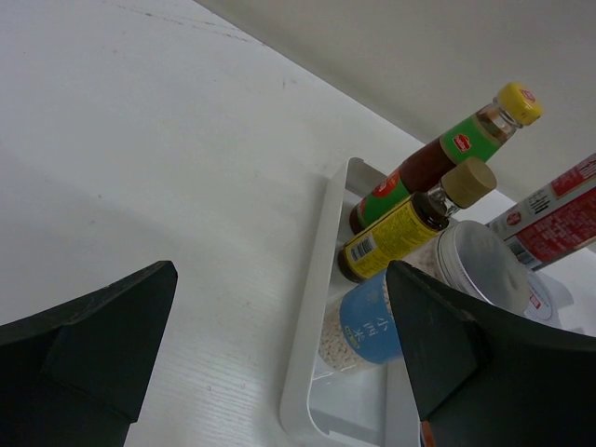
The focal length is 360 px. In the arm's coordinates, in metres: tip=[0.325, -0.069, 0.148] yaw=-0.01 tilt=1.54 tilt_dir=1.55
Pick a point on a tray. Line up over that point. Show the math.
Tray: pixel (363, 409)
Spot straight below the gripper: (188, 360)
Error right in the image ≈ 0.141 m
Error up in the image ≈ -0.018 m
Image right, in the arm's axes = (cos(yaw), sin(yaw)) = (cos(-0.01), sin(-0.01)) = (1.000, -0.010)
Image up, in the arm's axes = (-sin(yaw), cos(yaw)) = (0.010, 1.000)
Move = error right · image right + error up · image up = 0.141 · (1.000, -0.010) + (-0.018) · (0.010, 1.000) = (0.141, -0.019) m
Goal = tip + move = (0.325, -0.069) + (0.141, -0.019) = (0.466, -0.088) m
Distance to move = √(0.141² + (-0.019)²) = 0.142 m
Lined up already (within 0.02 m)? 0.142 ≥ 0.02, so no
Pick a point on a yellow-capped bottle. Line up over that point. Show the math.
Yellow-capped bottle: pixel (514, 109)
Spot straight below the gripper: (188, 360)
Error right in the image ≈ 0.152 m
Error up in the image ≈ 0.144 m
Image right, in the arm's axes = (cos(yaw), sin(yaw)) = (cos(-0.01), sin(-0.01)) = (1.000, -0.010)
Image up, in the arm's axes = (-sin(yaw), cos(yaw)) = (0.010, 1.000)
Move = error right · image right + error up · image up = 0.152 · (1.000, -0.010) + 0.144 · (0.010, 1.000) = (0.153, 0.142) m
Goal = tip + move = (0.325, -0.069) + (0.153, 0.142) = (0.478, 0.073) m
Distance to move = √(0.153² + 0.142²) = 0.209 m
Lined up already (within 0.02 m)? 0.209 ≥ 0.02, so no
